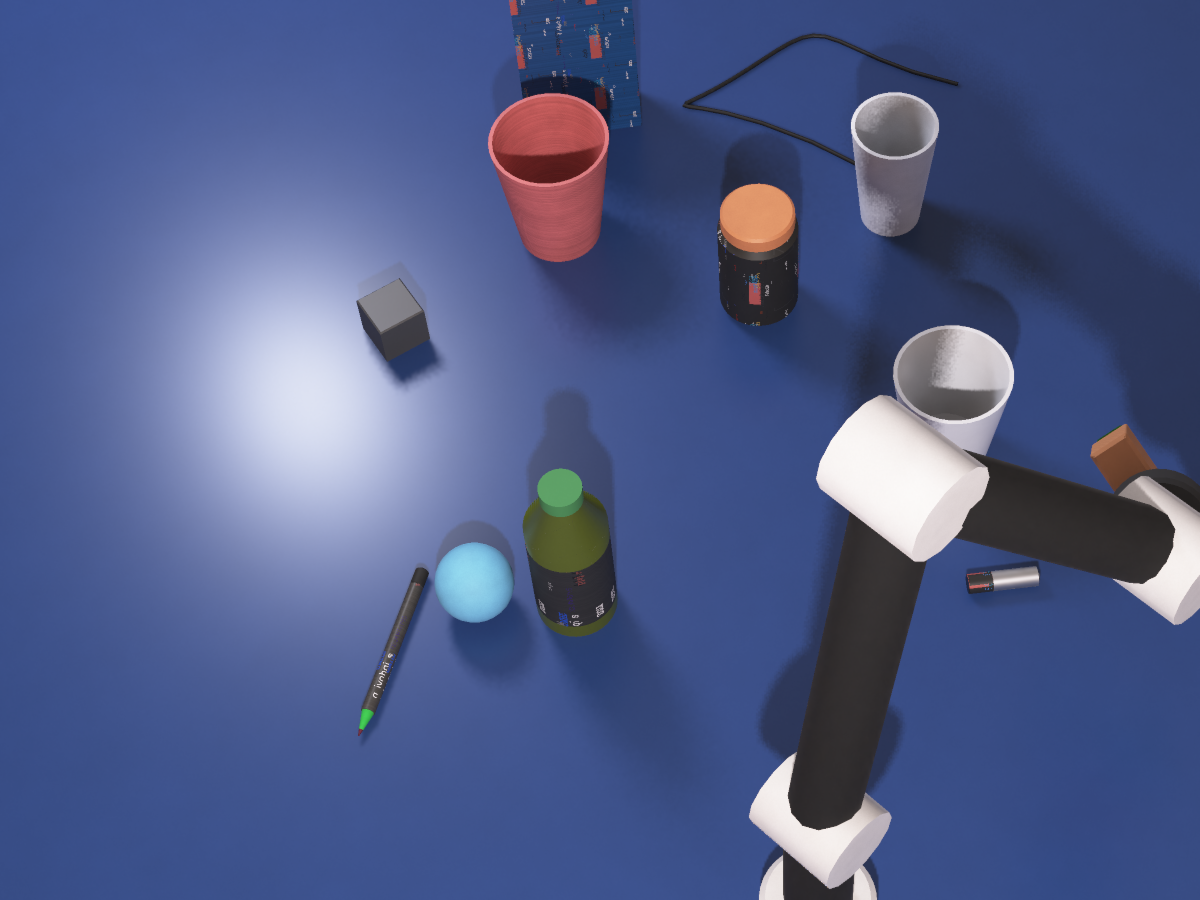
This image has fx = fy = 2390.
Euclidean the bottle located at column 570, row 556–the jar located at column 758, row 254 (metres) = 0.30
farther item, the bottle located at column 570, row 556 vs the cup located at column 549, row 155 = cup
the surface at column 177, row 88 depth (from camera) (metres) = 2.01
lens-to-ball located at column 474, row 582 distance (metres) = 1.67
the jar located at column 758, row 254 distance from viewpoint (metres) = 1.76
